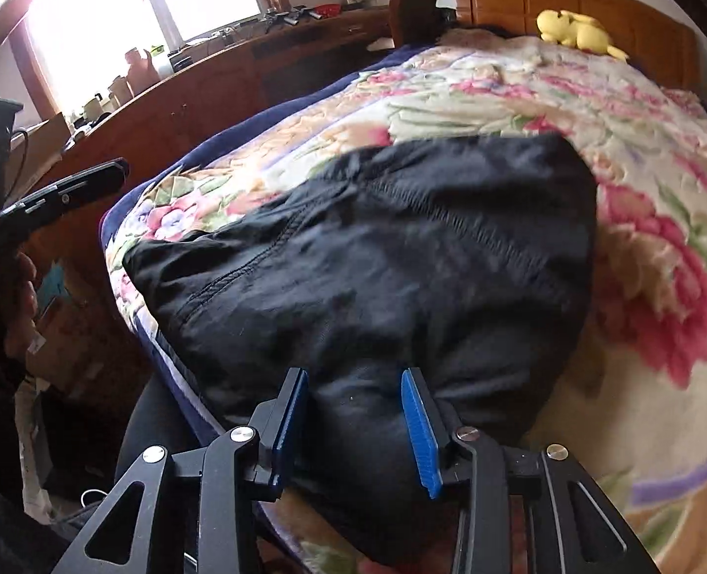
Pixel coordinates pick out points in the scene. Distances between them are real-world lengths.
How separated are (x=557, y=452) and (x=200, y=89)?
1284mm

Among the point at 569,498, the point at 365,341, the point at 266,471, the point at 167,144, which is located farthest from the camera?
the point at 167,144

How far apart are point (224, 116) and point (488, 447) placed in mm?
1296

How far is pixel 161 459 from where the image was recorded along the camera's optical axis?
0.190 ft

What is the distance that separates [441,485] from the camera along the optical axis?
6.1cm

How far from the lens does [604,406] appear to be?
0.521 ft

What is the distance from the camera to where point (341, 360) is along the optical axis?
0.135m

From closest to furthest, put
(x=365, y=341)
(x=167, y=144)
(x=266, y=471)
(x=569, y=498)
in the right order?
1. (x=569, y=498)
2. (x=266, y=471)
3. (x=365, y=341)
4. (x=167, y=144)

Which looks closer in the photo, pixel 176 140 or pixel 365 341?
pixel 365 341

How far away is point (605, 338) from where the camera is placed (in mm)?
188

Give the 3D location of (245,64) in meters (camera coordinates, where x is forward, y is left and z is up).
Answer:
(0.963, 0.443, 0.922)

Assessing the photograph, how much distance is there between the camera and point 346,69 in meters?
1.367

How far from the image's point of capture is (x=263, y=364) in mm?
139

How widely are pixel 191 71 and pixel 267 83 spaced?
374mm

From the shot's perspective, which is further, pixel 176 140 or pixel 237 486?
pixel 176 140

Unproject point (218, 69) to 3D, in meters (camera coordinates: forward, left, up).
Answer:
(0.882, 0.519, 0.850)

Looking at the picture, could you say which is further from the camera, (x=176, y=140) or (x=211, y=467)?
(x=176, y=140)

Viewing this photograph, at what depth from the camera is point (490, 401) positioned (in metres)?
0.115

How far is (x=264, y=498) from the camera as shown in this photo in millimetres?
61

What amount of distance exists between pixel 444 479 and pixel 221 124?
128.8cm

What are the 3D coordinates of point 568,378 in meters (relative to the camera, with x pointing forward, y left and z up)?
(0.182, -0.161, -0.067)

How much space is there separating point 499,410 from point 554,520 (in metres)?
0.078

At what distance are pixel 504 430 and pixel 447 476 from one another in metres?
0.070
